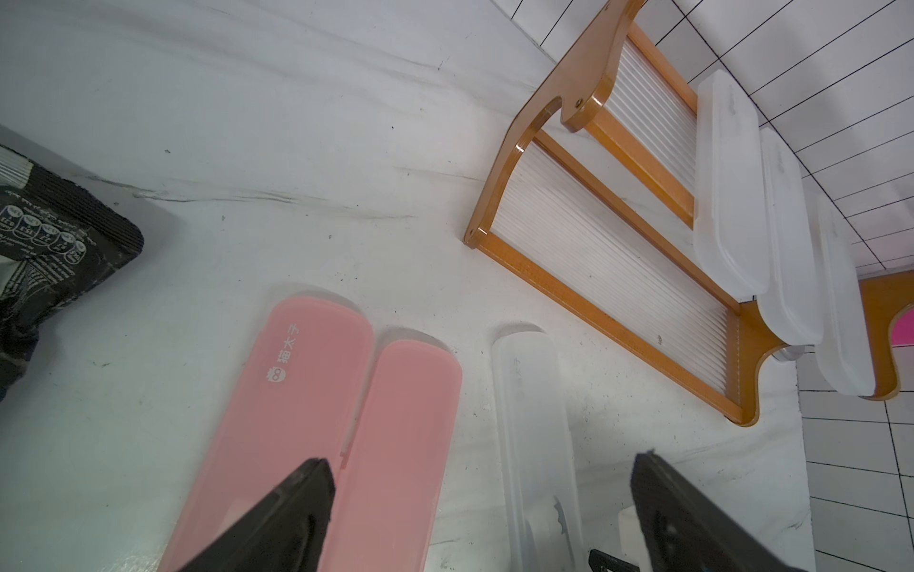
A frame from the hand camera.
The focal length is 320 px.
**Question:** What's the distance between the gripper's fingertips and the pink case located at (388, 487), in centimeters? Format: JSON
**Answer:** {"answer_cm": 19.1}

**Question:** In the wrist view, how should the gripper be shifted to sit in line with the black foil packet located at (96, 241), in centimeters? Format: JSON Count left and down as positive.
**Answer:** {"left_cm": 21.3, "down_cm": -2.8}

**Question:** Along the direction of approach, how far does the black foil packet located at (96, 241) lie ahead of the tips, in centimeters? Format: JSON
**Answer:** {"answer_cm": 11.1}

